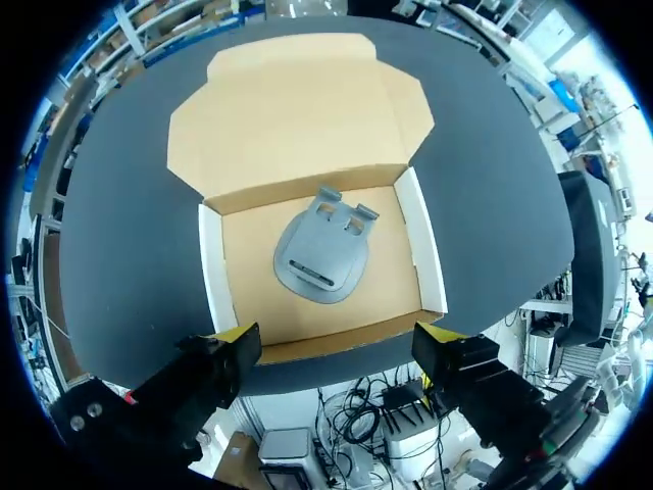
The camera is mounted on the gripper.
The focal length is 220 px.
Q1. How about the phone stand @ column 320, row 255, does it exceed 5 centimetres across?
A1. Yes

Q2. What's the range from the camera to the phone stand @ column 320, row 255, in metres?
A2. Approx. 0.195 metres

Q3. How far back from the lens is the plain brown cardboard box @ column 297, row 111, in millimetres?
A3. Approx. 173 millimetres

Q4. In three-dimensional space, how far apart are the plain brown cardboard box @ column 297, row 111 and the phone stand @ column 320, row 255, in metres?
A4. Approx. 0.142 metres

